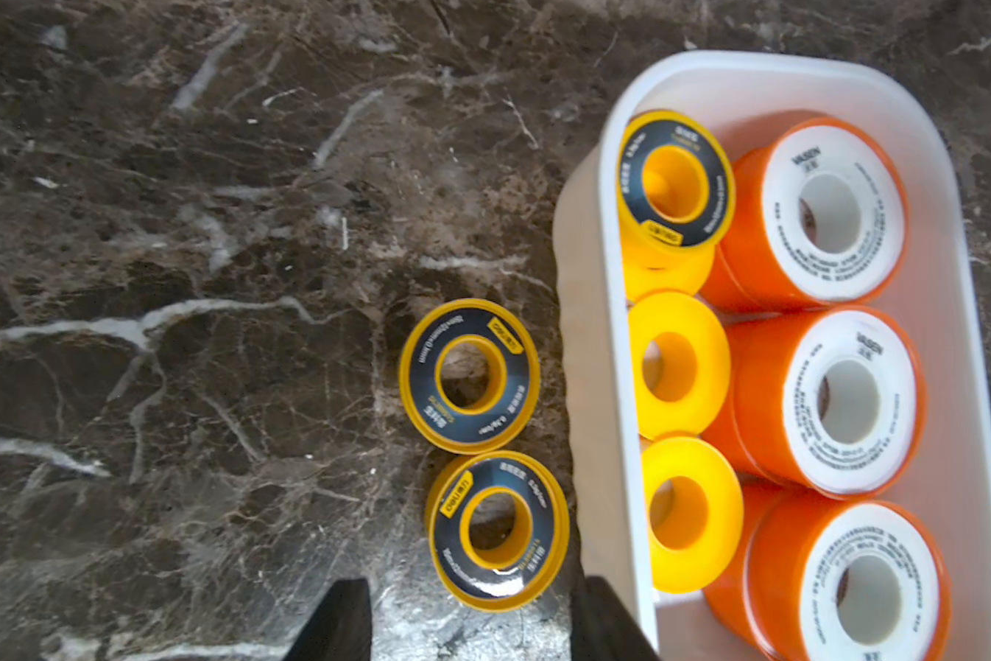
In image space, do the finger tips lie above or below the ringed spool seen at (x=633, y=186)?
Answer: In the image, the finger tips are below the ringed spool seen at (x=633, y=186).
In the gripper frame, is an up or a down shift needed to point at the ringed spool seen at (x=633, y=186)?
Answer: For pointing at the ringed spool seen at (x=633, y=186), the required vertical shift in the gripper frame is up.
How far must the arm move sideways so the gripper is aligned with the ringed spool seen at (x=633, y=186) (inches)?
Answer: To be in line with the ringed spool seen at (x=633, y=186), the fingertips should slide 2.5 in right.
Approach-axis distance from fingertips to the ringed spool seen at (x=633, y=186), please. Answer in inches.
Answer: The forward distance from the fingertips along the tool axis to the ringed spool seen at (x=633, y=186) is 5.0 in.
